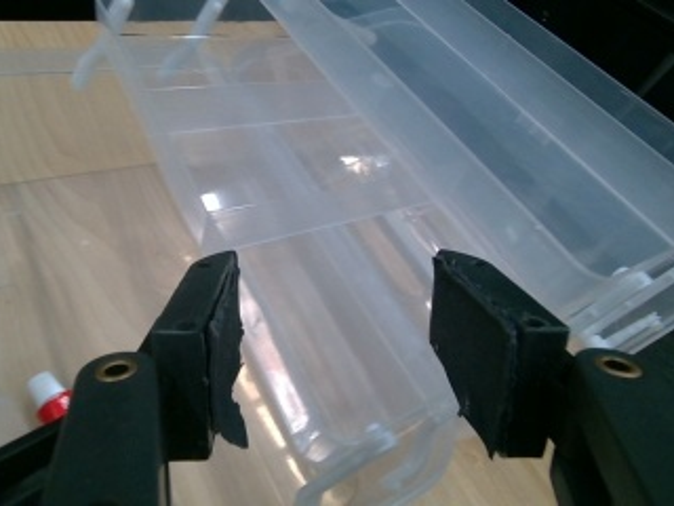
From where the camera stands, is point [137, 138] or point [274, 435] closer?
Point [274, 435]

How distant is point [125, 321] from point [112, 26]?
Around 186 mm

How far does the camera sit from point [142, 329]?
Around 288 mm

